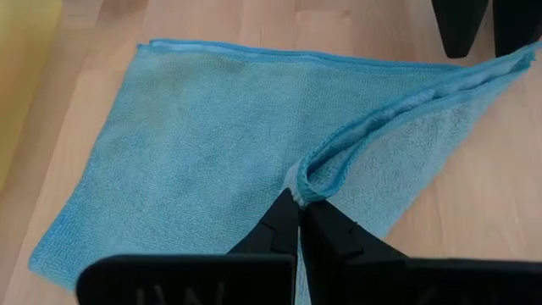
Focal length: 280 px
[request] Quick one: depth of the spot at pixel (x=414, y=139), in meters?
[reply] about 0.182m
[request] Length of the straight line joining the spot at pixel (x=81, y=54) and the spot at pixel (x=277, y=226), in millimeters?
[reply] about 269mm
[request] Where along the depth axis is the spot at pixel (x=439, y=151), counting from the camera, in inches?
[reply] about 7.1in
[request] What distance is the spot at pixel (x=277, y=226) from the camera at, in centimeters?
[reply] about 7.2cm
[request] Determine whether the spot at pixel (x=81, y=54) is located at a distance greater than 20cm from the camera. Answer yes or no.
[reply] yes
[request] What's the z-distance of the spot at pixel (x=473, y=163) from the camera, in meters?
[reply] about 0.180m
